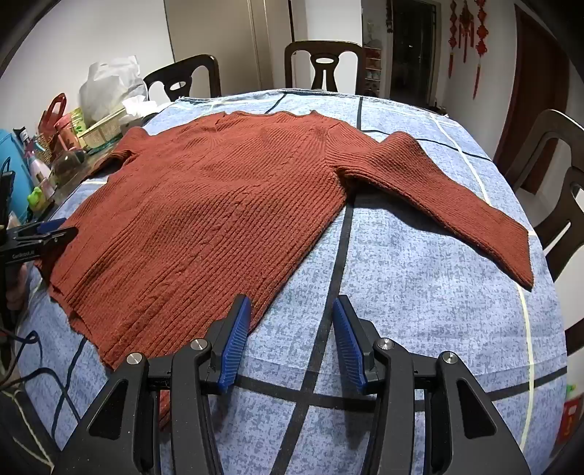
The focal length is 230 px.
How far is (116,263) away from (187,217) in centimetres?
7.6

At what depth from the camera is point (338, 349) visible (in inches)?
4.18

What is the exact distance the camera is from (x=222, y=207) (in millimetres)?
168

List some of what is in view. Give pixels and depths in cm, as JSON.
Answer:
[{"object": "sweater", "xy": [218, 204], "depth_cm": 16.9}]

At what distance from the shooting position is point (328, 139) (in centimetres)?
24.0

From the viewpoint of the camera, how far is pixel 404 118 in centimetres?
31.9

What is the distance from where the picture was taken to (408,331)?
10.6 centimetres

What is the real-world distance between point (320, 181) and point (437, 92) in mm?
3564

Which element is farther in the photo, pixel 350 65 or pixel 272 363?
pixel 350 65

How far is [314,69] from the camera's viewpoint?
0.91m

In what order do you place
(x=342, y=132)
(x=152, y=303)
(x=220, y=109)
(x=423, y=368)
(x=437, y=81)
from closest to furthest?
(x=423, y=368)
(x=152, y=303)
(x=342, y=132)
(x=220, y=109)
(x=437, y=81)

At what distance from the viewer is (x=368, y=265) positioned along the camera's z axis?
137 mm

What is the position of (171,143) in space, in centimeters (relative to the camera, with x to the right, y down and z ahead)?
(-18.9, -16.2, 29.5)

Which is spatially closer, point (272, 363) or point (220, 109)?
point (272, 363)

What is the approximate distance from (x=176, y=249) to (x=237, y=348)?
0.311 ft

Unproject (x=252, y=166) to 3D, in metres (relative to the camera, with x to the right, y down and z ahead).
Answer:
(-0.038, -0.080, 0.215)

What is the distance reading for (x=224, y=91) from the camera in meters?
0.99

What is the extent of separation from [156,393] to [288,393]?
0.202ft
